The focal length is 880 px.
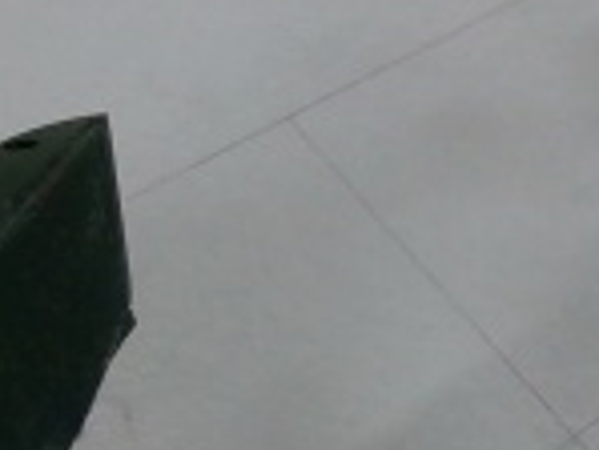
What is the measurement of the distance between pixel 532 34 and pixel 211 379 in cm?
11.2

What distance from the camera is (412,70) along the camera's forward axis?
0.200 metres

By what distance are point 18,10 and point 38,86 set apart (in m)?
0.028

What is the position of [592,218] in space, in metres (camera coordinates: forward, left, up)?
(0.173, -0.060, 0.001)

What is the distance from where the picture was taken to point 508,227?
0.570 feet

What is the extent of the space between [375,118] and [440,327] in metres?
0.054

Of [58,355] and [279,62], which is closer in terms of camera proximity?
[58,355]

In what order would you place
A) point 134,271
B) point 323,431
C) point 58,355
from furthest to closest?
point 134,271
point 323,431
point 58,355

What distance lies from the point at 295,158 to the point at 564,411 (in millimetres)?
77

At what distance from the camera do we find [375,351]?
16.0 cm

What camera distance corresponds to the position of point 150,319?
0.167m

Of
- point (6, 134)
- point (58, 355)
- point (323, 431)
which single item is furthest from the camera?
point (6, 134)

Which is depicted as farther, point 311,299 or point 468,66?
point 468,66

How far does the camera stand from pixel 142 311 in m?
0.168

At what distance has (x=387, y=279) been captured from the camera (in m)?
0.169

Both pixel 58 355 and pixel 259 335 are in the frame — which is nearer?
pixel 58 355

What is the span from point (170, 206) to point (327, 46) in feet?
0.184

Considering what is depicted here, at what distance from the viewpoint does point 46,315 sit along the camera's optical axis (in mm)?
89

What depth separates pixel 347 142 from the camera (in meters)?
0.189

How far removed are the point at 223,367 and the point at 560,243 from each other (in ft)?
0.231

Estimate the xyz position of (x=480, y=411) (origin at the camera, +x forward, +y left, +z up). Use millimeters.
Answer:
(151, -32, -33)

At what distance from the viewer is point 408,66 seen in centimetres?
20.2

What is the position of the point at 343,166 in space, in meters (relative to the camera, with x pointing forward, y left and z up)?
(0.185, -0.010, 0.012)
